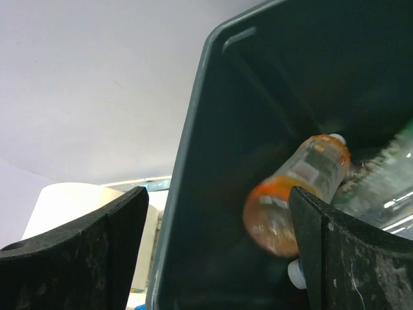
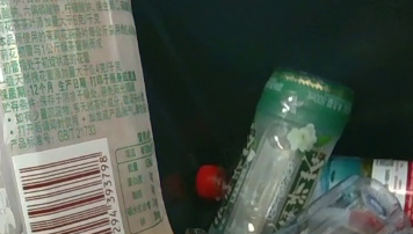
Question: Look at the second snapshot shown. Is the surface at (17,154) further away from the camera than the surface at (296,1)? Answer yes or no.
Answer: No.

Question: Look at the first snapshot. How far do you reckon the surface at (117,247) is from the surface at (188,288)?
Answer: Roughly 113 millimeters.

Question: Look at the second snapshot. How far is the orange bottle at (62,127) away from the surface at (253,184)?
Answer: Roughly 292 millimeters.

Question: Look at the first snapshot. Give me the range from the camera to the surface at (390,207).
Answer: Roughly 280 millimeters.

